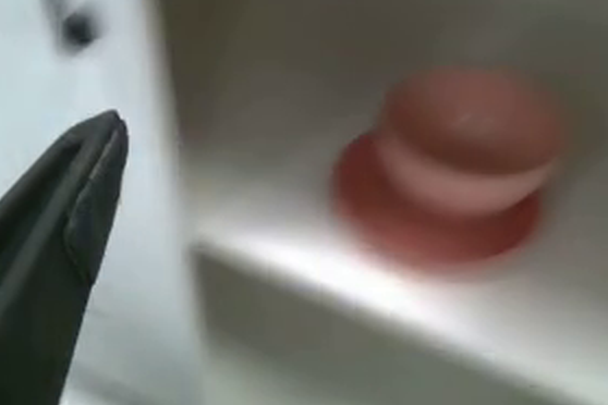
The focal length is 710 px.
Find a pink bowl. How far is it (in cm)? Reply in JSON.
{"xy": [469, 133], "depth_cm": 58.1}
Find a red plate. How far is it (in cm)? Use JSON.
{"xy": [426, 240], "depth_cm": 49.9}
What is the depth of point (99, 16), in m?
0.412
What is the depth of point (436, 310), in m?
0.475
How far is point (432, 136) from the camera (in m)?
0.582
